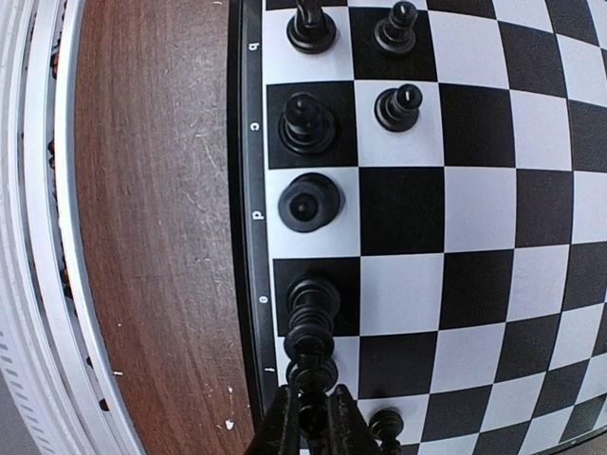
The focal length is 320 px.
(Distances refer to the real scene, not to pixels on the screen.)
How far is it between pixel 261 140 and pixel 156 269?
3.07 inches

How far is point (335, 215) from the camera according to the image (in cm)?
11.0

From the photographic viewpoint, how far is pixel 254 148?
11.1 cm

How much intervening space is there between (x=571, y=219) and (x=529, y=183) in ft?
0.095

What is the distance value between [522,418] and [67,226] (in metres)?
0.257

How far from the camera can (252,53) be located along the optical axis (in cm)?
10.7

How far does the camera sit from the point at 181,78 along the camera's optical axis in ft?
0.410

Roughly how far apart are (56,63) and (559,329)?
29.7 centimetres

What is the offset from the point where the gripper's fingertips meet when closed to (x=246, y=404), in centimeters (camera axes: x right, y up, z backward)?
(-3.3, -3.6, -5.1)

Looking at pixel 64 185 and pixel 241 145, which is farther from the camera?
pixel 64 185

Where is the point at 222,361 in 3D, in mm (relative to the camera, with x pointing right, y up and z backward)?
(-41, -65, -140)

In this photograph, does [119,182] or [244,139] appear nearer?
[244,139]

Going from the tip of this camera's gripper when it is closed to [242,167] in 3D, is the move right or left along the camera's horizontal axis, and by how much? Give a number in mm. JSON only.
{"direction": "left", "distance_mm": 25}

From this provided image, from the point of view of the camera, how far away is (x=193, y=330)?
13.9 cm

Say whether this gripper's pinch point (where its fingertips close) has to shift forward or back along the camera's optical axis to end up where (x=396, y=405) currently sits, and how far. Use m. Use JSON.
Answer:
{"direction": "forward", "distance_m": 0.028}

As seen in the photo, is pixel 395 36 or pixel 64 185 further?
pixel 64 185

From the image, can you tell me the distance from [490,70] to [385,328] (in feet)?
0.357

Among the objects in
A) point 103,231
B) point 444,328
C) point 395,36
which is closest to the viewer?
point 395,36

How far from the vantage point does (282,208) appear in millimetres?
107

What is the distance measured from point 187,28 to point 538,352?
0.220 m

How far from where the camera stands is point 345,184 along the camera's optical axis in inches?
4.34

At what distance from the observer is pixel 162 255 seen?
13.5 cm

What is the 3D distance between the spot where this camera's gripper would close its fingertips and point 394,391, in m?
0.047

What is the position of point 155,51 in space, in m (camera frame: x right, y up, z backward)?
(-0.072, 0.081, -0.124)

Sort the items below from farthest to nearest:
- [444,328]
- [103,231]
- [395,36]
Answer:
[103,231], [444,328], [395,36]

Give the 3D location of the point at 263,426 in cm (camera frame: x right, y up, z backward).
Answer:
(-1.1, -4.9, -6.7)

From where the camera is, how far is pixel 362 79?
10.6 centimetres
